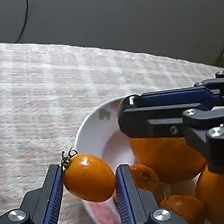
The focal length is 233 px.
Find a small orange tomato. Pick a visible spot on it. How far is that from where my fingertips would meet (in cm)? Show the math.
Where the fingertips would meet: at (88, 171), depth ≈ 13.1 cm
Small orange tomato: at (89, 177), depth ≈ 11.1 cm
Ahead = object depth - fingertip depth = 11.1 - 13.1 = -2.0 cm
Right of the fingertips ≈ 0.1 cm
Down from the fingertips ≈ -0.2 cm
Distance = √(ahead² + right² + down²) = √((-2.0)² + 0.1² + (-0.2)²) = 2.0 cm
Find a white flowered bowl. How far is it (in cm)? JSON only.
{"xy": [90, 125], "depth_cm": 19.3}
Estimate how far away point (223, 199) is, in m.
0.138
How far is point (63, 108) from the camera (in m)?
0.243
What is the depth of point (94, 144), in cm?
18.7
